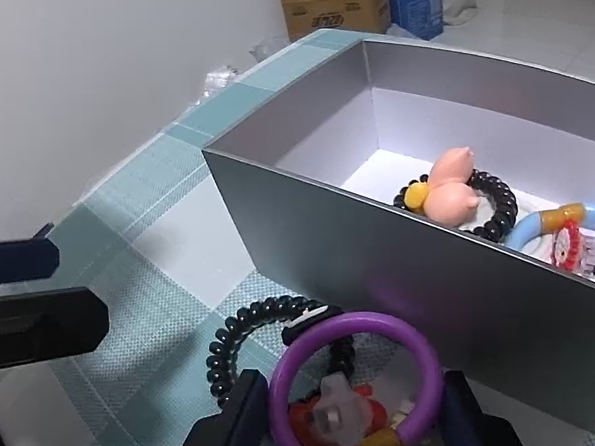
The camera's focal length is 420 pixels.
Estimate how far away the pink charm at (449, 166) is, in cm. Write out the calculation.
Physical size ~ 1.7 cm
Edges: (430, 170), (473, 163)
Apparent size = sqrt((473 - 430)**2 + (170 - 163)**2) = 44 px
Distance from the camera = focal length * physical size / apparent size = 420 * 1.7 / 44 = 16.2 cm
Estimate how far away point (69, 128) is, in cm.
74.9
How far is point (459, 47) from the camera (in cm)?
119.8
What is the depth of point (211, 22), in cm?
90.1
